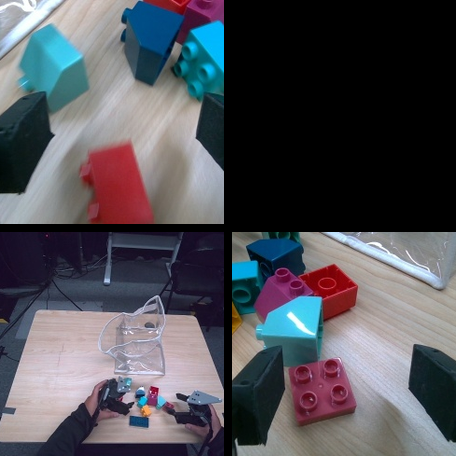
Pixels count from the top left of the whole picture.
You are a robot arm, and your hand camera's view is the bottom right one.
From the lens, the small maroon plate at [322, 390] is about 11 centimetres away.
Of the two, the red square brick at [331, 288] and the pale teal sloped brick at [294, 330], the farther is the red square brick.
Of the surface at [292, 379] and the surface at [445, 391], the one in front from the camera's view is the surface at [445, 391].
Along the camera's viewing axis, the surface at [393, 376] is 13 centimetres out.
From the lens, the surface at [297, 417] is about 10 centimetres away.
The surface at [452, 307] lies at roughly 17 centimetres from the camera.
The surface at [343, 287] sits 15 centimetres from the camera.
